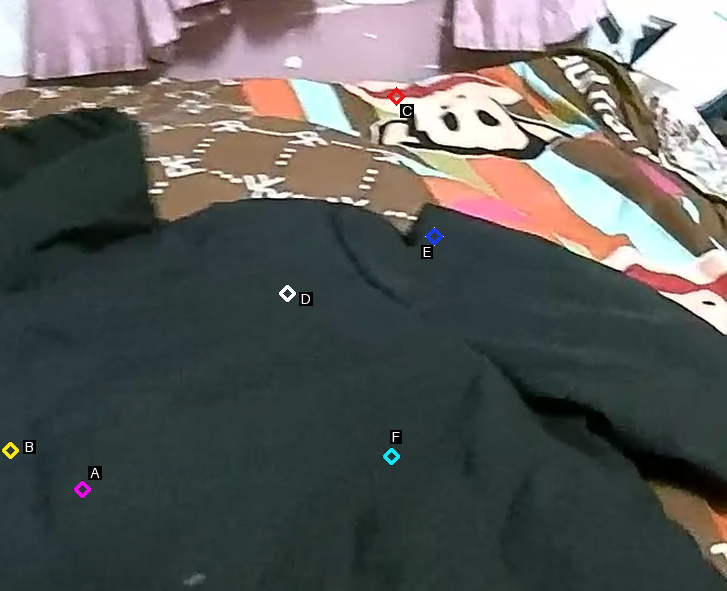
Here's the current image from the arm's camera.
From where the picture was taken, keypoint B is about 209 mm away.
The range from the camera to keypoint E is 366 mm.
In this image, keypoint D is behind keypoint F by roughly 80 mm.
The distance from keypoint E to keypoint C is 669 mm.
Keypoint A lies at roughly 201 mm from the camera.
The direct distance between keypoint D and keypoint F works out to 109 mm.
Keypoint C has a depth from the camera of 978 mm.
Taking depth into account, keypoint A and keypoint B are 36 mm apart.
